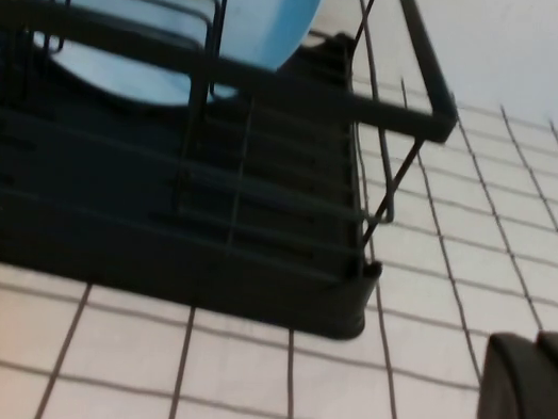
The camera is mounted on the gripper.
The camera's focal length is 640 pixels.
Of the point at (325, 122) and the point at (168, 202), which lies nearer to the camera?
a) the point at (168, 202) b) the point at (325, 122)
=> a
Who's farther from the camera here, the point at (143, 15) or the point at (272, 305)?
a) the point at (143, 15) b) the point at (272, 305)
=> a
What's the distance between the point at (272, 305) and the point at (62, 358)?
a) 2.5 centimeters b) 9.4 centimeters c) 18.4 centimeters d) 4.8 centimeters
=> b
